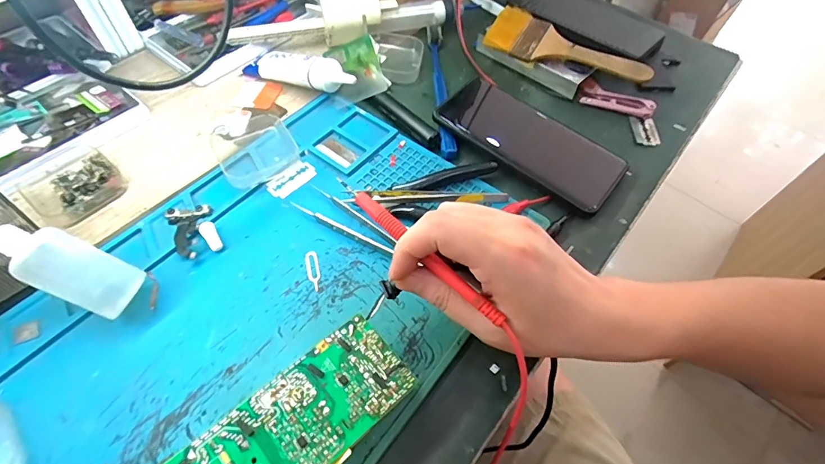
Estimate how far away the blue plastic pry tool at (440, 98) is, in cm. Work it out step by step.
Opposite edges: (436, 42), (450, 161)
Physical size across the view ≈ 11.6 cm
Size in the image = √((450 − 436)² + (161 − 42)²) = 120 px
Focal length ≈ 430 px
Depth = focal length × physical size / size in the image = 430 × 11.6 / 120 = 41.6 cm
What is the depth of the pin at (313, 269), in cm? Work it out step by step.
Opposite edges: (310, 251), (317, 292)
Physical size across the view ≈ 3.1 cm
Size in the image = √((317 − 310)² + (292 − 251)²) = 42 px
Depth = focal length × physical size / size in the image = 430 × 3.1 / 42 = 31.7 cm
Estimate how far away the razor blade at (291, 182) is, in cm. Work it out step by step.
Opposite edges: (270, 194), (312, 165)
Physical size across the view ≈ 4.3 cm
Size in the image = √((312 − 270)² + (194 − 165)²) = 51 px
Depth = focal length × physical size / size in the image = 430 × 4.3 / 51 = 36.3 cm
